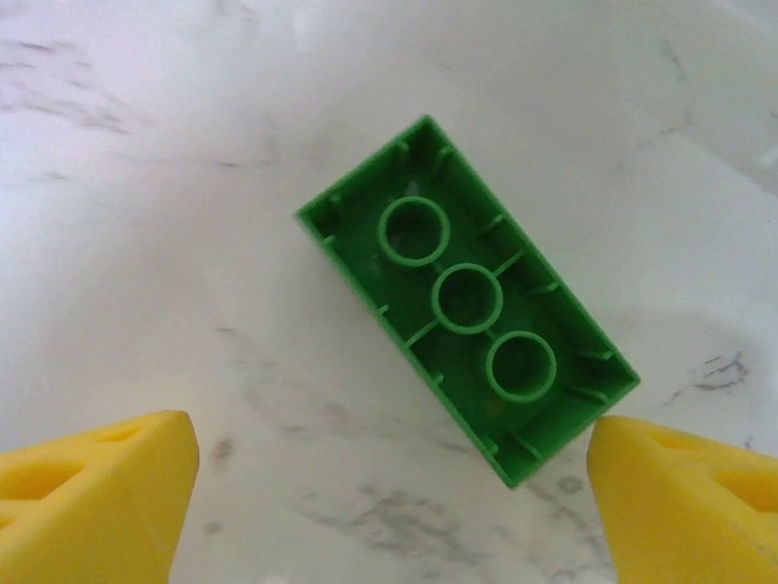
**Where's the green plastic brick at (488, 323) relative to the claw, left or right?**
Aligning the TCP with the green plastic brick at (488, 323) requires a shift to the right.

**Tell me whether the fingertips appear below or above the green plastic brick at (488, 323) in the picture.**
In the picture, the fingertips are below the green plastic brick at (488, 323).

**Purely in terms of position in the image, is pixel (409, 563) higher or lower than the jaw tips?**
In the image, pixel (409, 563) appears lower than the jaw tips.

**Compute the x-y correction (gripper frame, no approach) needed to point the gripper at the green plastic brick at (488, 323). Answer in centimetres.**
Aligning the claw with the green plastic brick at (488, 323) in the gripper frame takes 2 cm right and 2 cm up.

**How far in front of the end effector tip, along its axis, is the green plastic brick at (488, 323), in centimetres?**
Moving straight along its axis, the tool tip reaches the level of the green plastic brick at (488, 323) after 1 cm.

